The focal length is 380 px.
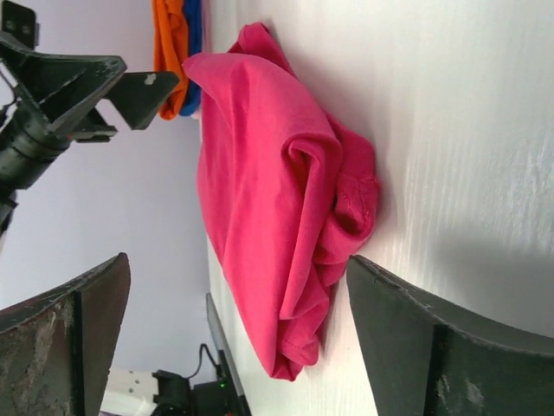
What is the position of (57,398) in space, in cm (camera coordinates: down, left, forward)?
(4.6, 5.3, 8.6)

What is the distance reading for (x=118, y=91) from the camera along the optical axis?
39.5 cm

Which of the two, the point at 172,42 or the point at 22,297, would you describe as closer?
the point at 172,42

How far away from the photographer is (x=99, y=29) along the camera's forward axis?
2.360 feet

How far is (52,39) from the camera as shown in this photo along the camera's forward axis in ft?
2.28

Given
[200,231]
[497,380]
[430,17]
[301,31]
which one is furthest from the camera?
[200,231]

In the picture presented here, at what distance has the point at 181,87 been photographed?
21.01 inches

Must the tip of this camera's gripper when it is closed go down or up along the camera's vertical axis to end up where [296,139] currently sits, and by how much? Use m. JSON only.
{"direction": "up", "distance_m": 0.053}

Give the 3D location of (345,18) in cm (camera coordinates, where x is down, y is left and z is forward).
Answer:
(-9.2, -3.3, 18.5)

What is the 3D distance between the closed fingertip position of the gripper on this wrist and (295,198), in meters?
0.05

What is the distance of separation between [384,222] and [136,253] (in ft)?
2.58

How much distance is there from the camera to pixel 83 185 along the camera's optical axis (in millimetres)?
777

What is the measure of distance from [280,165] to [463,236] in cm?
8.9

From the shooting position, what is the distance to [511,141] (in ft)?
0.36

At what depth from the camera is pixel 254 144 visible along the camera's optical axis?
0.24m

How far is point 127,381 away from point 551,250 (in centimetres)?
62.9

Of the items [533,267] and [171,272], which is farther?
[171,272]

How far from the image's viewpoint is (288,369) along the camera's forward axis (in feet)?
0.91

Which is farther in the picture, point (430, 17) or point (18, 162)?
point (18, 162)

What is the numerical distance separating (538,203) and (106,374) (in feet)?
0.45

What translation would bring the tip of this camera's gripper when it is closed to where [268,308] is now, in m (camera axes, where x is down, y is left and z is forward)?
(0.042, -0.010, 0.088)

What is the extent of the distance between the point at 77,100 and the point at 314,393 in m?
0.30

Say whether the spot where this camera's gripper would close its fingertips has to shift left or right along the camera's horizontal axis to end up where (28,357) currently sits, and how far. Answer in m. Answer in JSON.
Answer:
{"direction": "left", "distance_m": 0.037}

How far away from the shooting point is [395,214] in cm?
16.3

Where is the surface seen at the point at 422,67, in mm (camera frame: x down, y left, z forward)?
(-51, -52, 139)

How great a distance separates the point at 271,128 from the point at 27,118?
0.28 meters

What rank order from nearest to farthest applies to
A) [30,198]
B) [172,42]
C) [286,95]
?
[286,95], [172,42], [30,198]
